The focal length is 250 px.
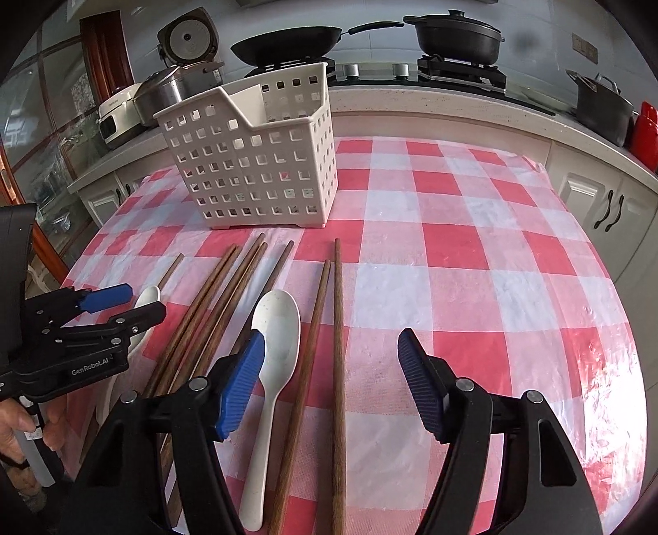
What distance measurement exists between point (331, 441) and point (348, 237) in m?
0.168

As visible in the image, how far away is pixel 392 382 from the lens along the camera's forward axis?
0.140 meters

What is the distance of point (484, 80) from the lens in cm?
40.1

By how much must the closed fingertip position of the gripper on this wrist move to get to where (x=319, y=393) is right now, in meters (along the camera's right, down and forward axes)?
(-0.008, 0.036, 0.012)

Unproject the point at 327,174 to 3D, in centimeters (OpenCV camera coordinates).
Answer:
(-0.2, -9.2, 22.8)

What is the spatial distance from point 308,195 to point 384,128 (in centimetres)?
27.4

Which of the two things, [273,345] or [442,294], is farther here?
[442,294]

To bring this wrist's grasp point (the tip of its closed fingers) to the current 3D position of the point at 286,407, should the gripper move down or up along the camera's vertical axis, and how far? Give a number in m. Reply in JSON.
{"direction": "down", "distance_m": 0.045}

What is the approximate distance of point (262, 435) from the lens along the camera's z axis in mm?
124

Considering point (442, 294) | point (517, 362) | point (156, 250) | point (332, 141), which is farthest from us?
point (156, 250)

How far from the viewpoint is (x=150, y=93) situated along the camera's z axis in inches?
19.41

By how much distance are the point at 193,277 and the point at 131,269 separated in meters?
0.119

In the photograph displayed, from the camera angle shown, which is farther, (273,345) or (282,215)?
(282,215)

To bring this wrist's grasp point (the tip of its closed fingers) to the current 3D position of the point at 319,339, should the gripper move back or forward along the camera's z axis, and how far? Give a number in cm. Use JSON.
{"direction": "forward", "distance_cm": 3.6}

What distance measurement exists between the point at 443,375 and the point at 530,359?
11.7cm

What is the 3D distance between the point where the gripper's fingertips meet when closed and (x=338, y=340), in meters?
0.032

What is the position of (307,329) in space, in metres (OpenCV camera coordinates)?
(-0.016, 0.039, 0.172)

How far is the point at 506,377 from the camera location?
126 mm

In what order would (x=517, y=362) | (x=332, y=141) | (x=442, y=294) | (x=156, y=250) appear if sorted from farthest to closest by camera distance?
(x=156, y=250)
(x=332, y=141)
(x=442, y=294)
(x=517, y=362)

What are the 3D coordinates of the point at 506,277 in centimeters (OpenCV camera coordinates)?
(14.8, 0.4, 17.7)

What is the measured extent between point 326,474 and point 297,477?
0.053 feet

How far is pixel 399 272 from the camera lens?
0.195 metres

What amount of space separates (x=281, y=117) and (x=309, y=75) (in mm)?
55

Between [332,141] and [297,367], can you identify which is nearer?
[297,367]

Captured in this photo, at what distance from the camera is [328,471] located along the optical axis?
0.108m

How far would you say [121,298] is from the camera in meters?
0.181

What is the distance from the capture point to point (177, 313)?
0.193 m
